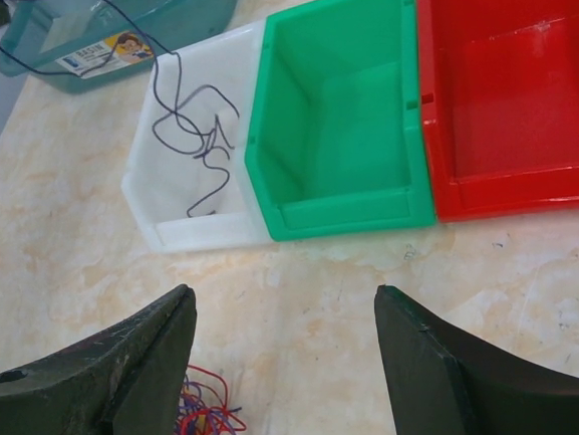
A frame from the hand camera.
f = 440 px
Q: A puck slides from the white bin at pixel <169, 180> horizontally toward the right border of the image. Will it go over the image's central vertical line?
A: yes
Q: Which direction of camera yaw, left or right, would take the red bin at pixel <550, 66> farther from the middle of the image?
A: left
